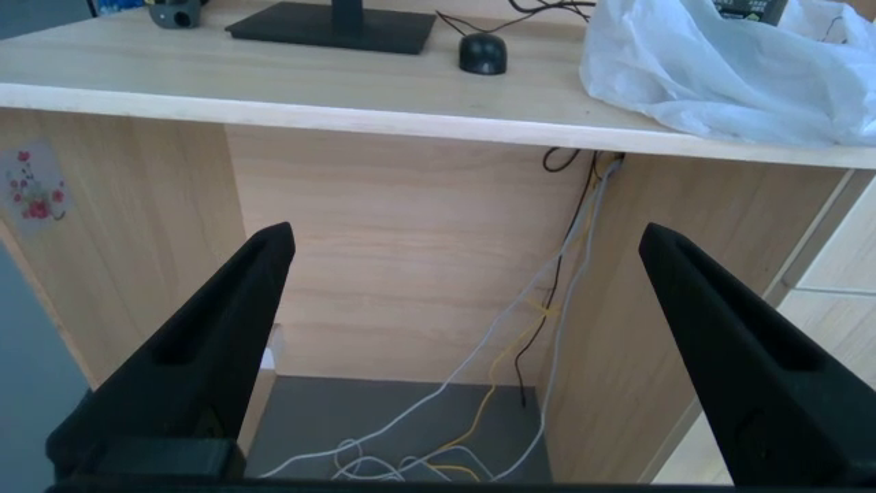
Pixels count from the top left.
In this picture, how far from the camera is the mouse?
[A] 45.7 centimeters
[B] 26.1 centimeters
A

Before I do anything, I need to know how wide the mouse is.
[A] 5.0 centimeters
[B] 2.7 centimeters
A

